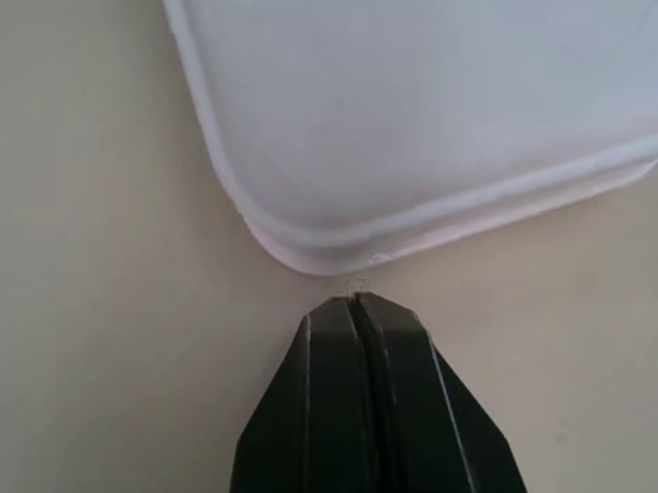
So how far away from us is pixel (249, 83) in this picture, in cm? roughly 9.6 cm
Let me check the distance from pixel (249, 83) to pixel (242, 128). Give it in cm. roughly 0.9 cm
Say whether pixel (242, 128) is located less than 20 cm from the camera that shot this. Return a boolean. true
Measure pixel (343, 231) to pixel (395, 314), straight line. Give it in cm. roughly 1.7 cm
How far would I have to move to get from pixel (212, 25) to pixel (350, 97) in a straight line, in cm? roughly 2.8 cm
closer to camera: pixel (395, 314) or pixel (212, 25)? pixel (395, 314)
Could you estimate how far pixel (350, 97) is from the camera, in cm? roughly 9.7 cm
